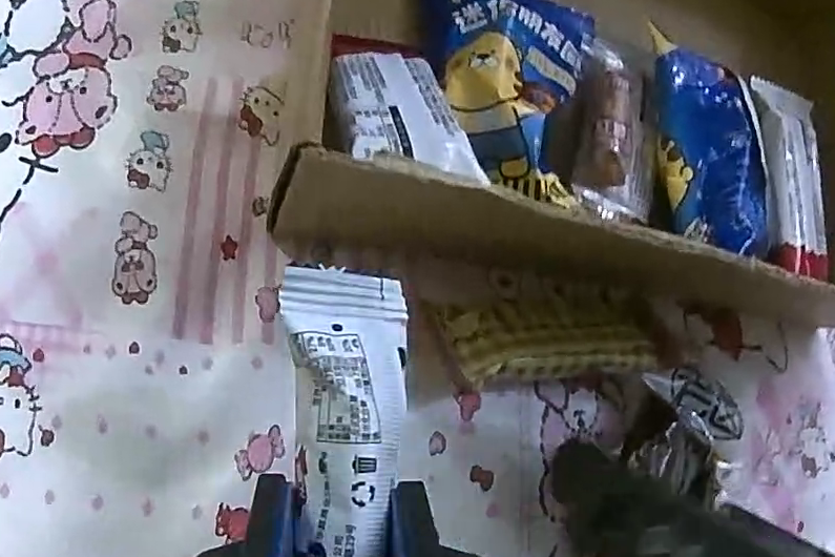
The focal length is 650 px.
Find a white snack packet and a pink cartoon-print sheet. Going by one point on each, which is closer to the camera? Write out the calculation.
White snack packet: pixel (347, 323), depth ≈ 11.8 cm
Pink cartoon-print sheet: pixel (15, 370), depth ≈ 18.5 cm
Depths: 11.8 < 18.5
Closer to the camera: white snack packet
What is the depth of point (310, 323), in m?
0.116
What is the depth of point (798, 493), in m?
0.232
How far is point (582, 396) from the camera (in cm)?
22.8
